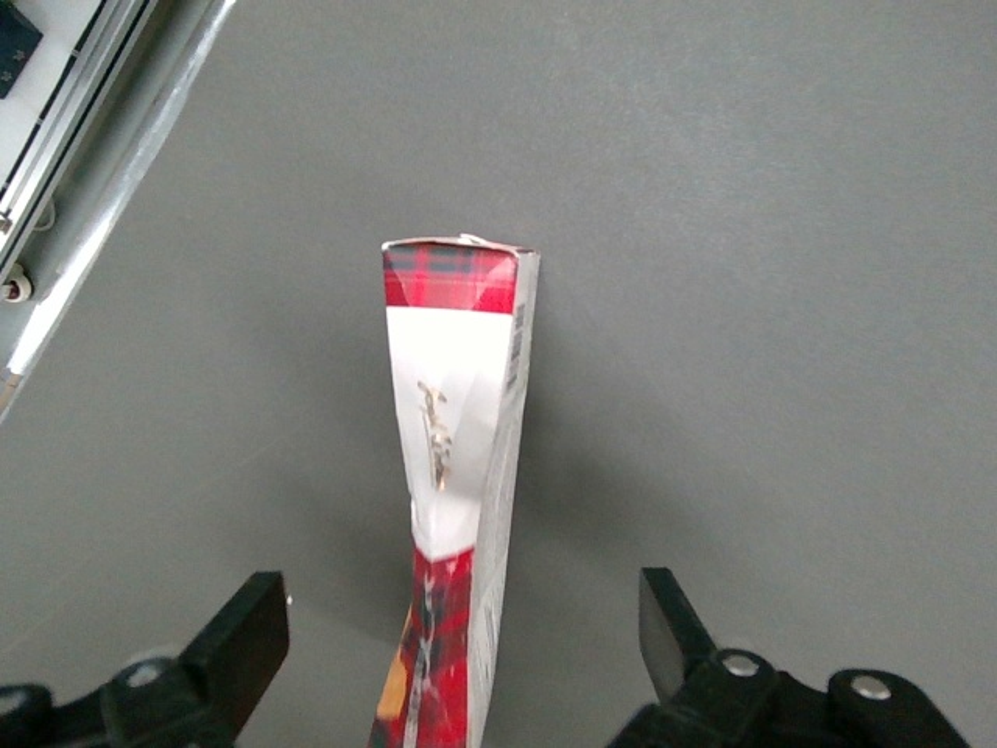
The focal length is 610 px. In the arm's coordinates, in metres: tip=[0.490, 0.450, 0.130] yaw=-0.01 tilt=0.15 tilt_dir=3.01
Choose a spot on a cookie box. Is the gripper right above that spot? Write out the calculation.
Cookie box: pixel (457, 485)
Spot straight below the gripper: (477, 536)
Offset right in the picture ≈ -0.004 m
Offset up in the picture ≈ 0.018 m
Picture right, in the arm's axes = (cos(yaw), sin(yaw)) = (cos(-0.01), sin(-0.01)) = (1.000, -0.010)
Picture up, in the arm's axes = (-sin(yaw), cos(yaw)) = (0.010, 1.000)
Move = offset right × picture right + offset up × picture up = -0.004 × (1.000, -0.010) + 0.018 × (0.010, 1.000) = (-0.004, 0.018) m
Target = tip + move = (0.490, 0.450) + (-0.004, 0.018) = (0.486, 0.468) m
Length of the move = √((-0.004)² + 0.018²) = 0.018 m
Lined up (within 0.02 m)? 0.018 < 0.02, so yes
